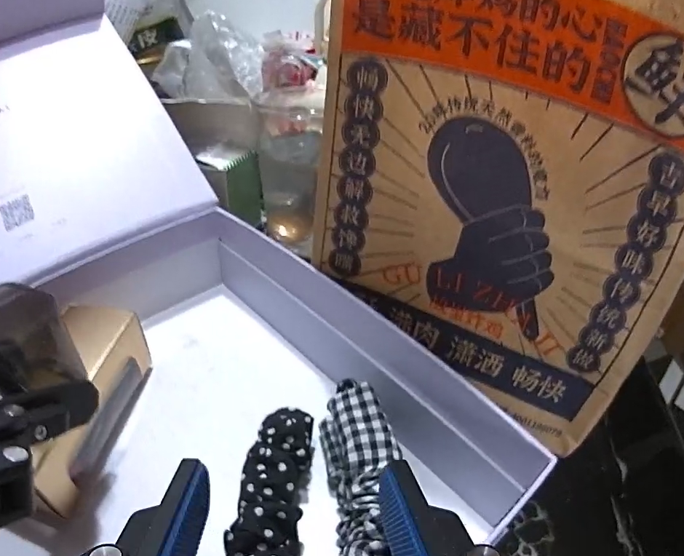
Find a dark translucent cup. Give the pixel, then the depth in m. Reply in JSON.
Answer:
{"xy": [24, 332], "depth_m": 0.126}

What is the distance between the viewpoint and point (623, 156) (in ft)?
0.41

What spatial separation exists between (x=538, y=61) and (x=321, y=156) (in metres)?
0.10

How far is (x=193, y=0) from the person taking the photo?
738mm

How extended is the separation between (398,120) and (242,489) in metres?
0.15

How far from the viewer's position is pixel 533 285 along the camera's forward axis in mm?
165

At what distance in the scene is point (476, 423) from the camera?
0.15 m

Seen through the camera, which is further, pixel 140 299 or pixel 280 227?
pixel 280 227

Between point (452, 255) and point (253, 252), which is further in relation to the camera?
point (253, 252)

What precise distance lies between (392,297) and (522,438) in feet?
0.29

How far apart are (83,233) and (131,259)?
0.03 m

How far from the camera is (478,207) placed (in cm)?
16.4

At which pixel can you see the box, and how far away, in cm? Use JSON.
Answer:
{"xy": [377, 321], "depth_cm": 18.3}

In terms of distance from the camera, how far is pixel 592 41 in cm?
11.3

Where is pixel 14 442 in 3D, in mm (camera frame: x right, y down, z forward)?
(-96, 45, 99)

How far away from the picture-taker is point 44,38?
0.25m

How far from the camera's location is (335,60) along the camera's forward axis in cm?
15.9

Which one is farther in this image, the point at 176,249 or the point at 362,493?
the point at 176,249

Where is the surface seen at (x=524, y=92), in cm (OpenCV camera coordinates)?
(6.2, -6.5, 13.5)
